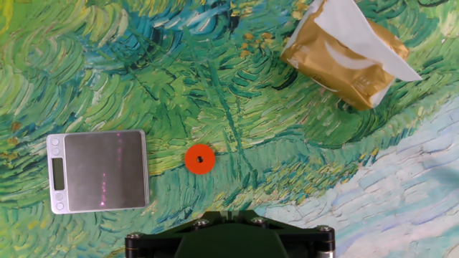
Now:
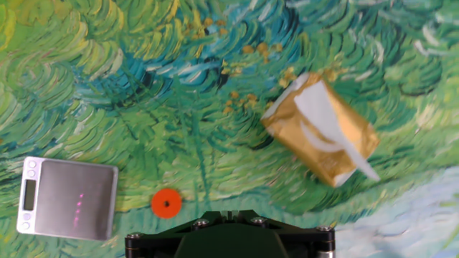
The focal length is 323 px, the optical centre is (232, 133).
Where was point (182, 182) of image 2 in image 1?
[211, 135]
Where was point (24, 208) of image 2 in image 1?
[55, 188]
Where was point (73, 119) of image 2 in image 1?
[89, 89]
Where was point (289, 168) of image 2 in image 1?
[319, 102]
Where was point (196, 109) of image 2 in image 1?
[212, 58]
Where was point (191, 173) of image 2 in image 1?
[218, 124]
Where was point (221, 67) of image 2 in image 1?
[229, 10]
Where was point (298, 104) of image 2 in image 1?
[320, 24]
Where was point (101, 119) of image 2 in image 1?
[117, 85]
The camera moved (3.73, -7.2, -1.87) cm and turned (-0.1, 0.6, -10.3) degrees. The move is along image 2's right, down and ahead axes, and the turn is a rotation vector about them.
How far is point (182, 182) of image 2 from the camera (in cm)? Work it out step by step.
In image 1: (211, 135)
Lens distortion: small
Without the rotation = (211, 135) rotated by (0.1, -0.6, 10.3) degrees = (208, 130)
Parallax in y = 130 - 182 = -52 px
Pixels from centre = 130 - 133 = -3 px
Depth = (focal length * move down - pixels from centre * move ahead) / parallax = (323 * (-7.2) - (-3) * (-1.87)) / (-52) = (-2325.6 - 5.61) / (-52) = -2331.21 / (-52) = 44.8 cm
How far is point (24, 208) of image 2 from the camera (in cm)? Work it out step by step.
In image 1: (55, 188)
Lens distortion: small
Without the rotation = (55, 188) rotated by (0.1, -0.6, 10.3) degrees = (44, 155)
Parallax in y = 155 - 208 = -53 px
Pixels from centre = 155 - 133 = 22 px
Depth = (focal length * move down - pixels from centre * move ahead) / parallax = (323 * (-7.2) - 22 * (-1.87)) / (-53) = (-2325.6 - (-41.14)) / (-53) = -2284.46 / (-53) = 43.1 cm
